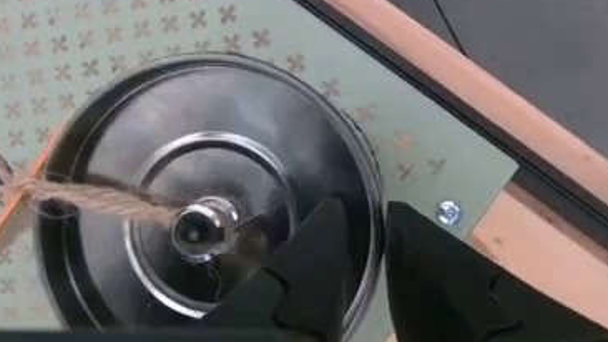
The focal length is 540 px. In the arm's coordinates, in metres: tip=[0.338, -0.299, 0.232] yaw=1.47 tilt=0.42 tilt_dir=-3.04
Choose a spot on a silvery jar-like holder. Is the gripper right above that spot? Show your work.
Silvery jar-like holder: at (198, 219)
Spot straight below the gripper: (366, 194)
Offset right in the image ≈ -0.032 m
Offset up in the image ≈ 0.001 m
Image right, in the arm's axes = (cos(yaw), sin(yaw)) = (cos(1.47), sin(1.47)) = (0.101, 0.995)
Image up, in the arm's axes = (-sin(yaw), cos(yaw)) = (-0.995, 0.101)
Move = offset right × image right + offset up × image up = -0.032 × (0.101, 0.995) + 0.001 × (-0.995, 0.101) = (-0.004, -0.032) m
Target = tip + move = (0.338, -0.299) + (-0.004, -0.032) = (0.334, -0.331) m
Distance to move = √((-0.004)² + (-0.032)²) = 0.032 m
Lined up (within 0.02 m)? 0.032 ≥ 0.02, so no
